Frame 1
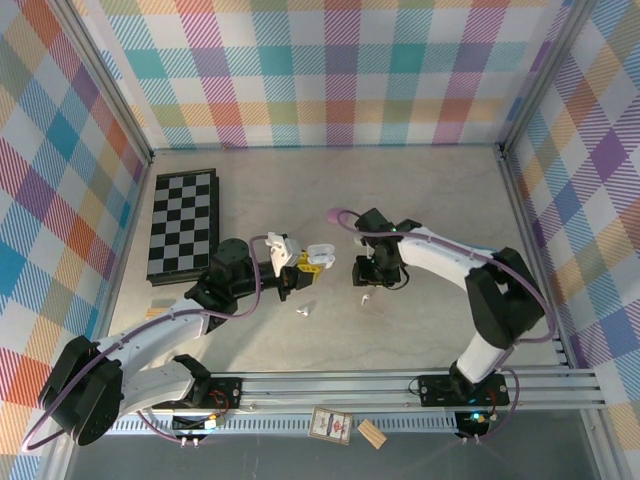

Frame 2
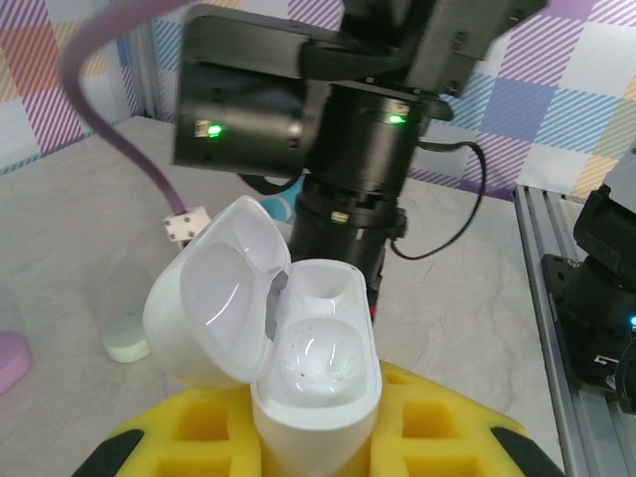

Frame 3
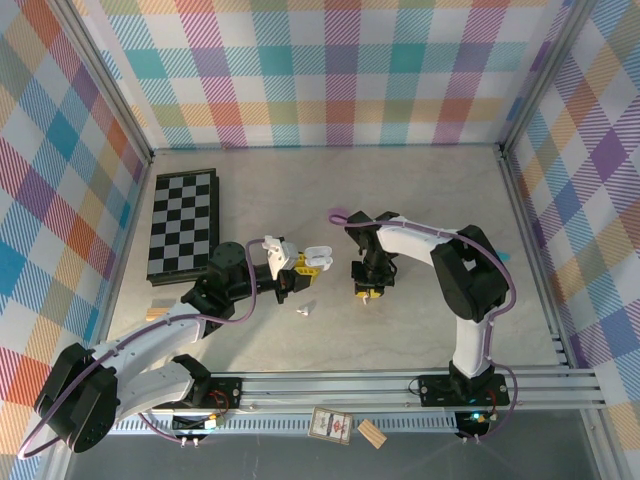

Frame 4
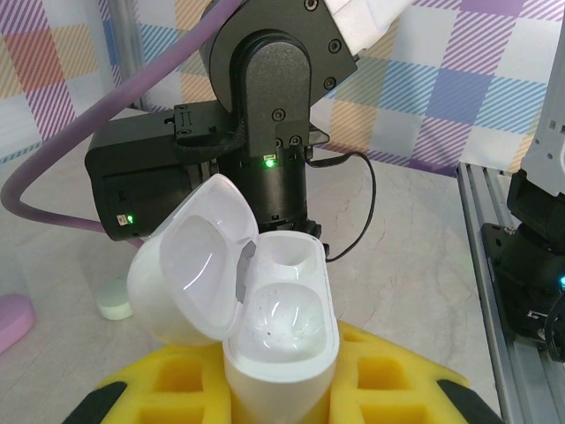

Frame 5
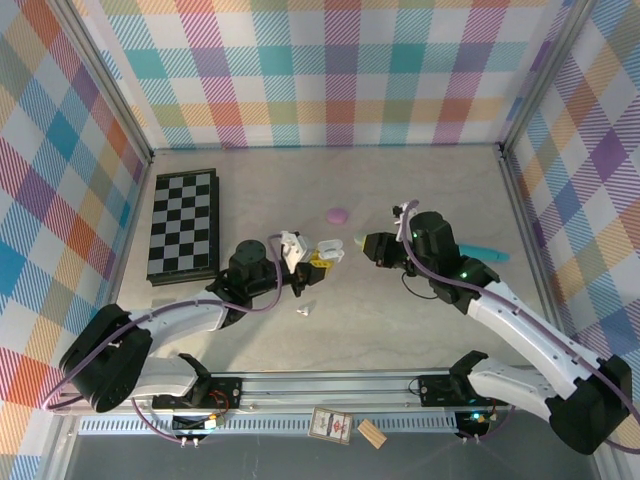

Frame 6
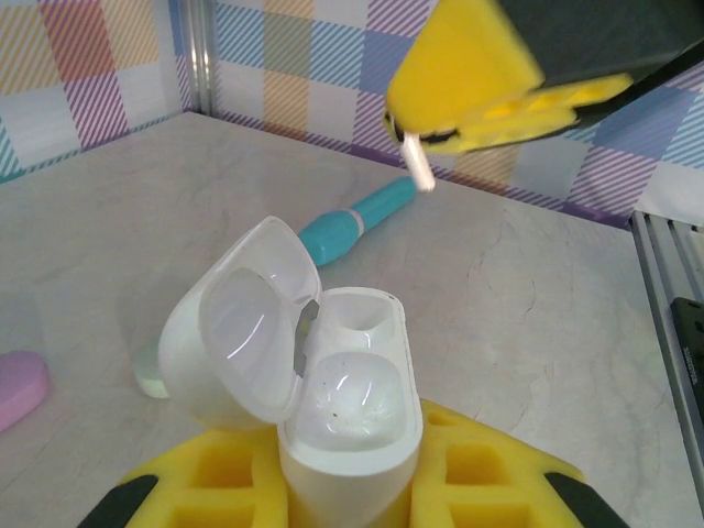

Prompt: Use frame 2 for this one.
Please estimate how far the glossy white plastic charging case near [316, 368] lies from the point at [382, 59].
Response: I'd say 13.1 cm.

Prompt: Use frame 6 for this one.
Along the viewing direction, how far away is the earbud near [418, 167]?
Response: Roughly 13.5 cm from the viewpoint.

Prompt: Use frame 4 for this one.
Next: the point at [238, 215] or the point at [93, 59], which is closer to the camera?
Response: The point at [238, 215] is closer.

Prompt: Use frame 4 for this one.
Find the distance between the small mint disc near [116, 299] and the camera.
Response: The small mint disc near [116, 299] sits about 32.0 cm away.

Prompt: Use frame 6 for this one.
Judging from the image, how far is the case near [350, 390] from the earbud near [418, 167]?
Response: Straight line: 8.5 cm.

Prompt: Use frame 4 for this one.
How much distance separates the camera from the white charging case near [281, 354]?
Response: I'd estimate 5.9 cm.

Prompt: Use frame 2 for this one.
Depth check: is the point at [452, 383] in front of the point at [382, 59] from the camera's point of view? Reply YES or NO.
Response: NO

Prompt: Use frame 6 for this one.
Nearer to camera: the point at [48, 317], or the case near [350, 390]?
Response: The case near [350, 390] is nearer.

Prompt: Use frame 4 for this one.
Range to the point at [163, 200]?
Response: Maybe 19.3 cm.

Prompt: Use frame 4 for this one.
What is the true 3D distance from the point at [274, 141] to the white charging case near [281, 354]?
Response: Straight line: 12.8 cm.

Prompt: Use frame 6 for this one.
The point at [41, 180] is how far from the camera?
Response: Roughly 50.9 cm from the viewpoint.

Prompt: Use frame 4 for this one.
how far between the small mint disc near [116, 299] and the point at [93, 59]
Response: I get 59.8 cm.

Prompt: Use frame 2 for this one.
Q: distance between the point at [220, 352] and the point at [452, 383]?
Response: approx 33.3 cm

